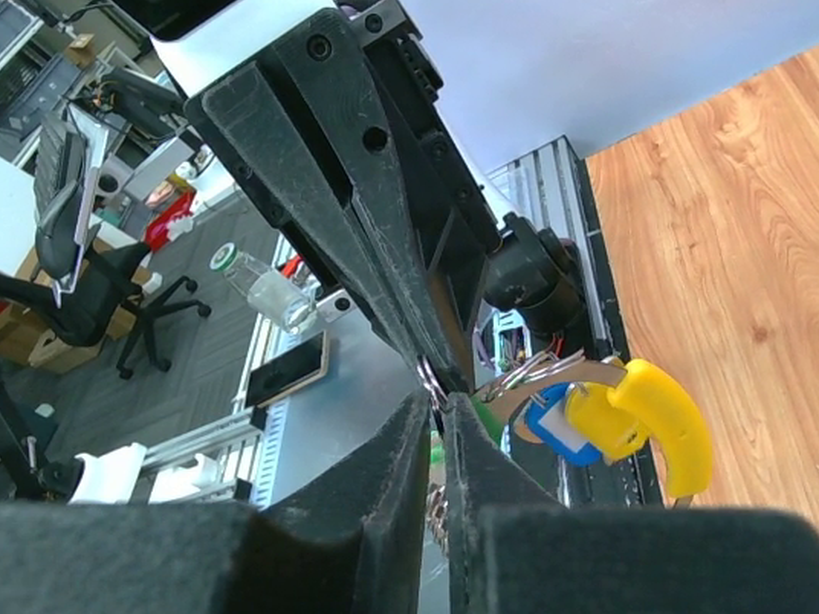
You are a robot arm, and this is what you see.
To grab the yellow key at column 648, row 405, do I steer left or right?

Right

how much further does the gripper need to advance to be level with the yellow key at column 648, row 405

13 millimetres

